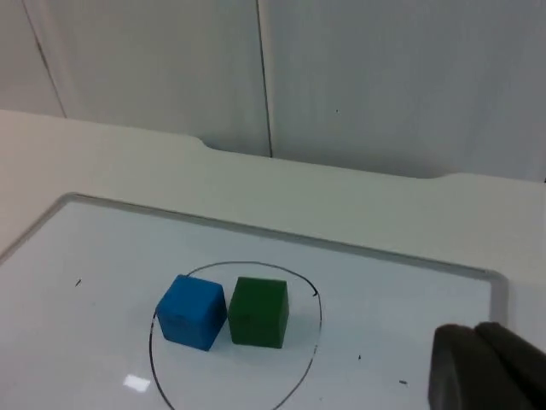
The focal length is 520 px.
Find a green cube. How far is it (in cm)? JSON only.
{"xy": [258, 307], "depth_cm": 48.6}
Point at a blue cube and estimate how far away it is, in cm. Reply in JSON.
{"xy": [192, 312], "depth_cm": 48.9}
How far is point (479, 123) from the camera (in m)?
0.691
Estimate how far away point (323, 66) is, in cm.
71.4
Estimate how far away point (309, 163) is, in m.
0.835
